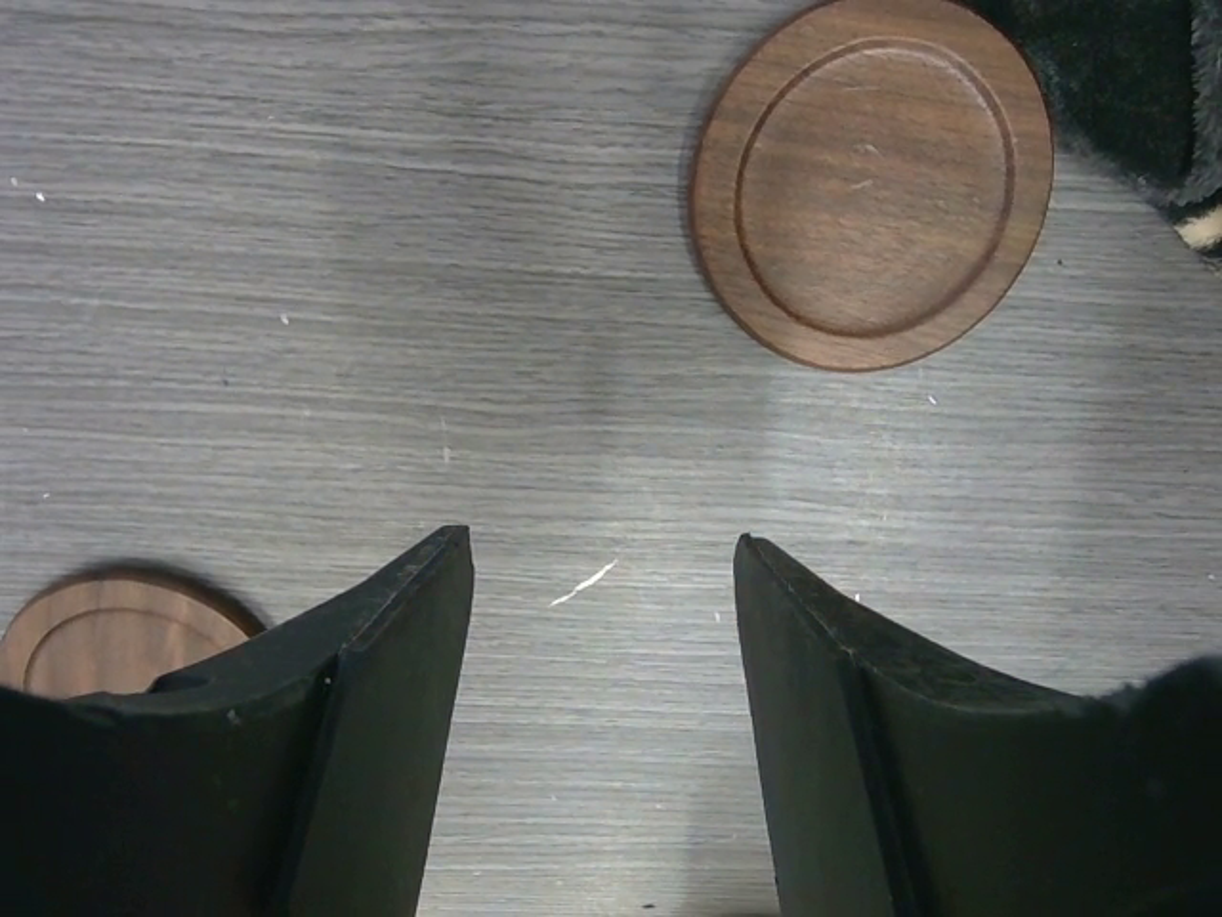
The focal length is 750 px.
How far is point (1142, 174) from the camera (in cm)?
17.4
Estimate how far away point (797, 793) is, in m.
0.100
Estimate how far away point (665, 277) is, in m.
0.196
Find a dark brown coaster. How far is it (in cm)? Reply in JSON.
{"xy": [871, 172], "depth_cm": 18.3}
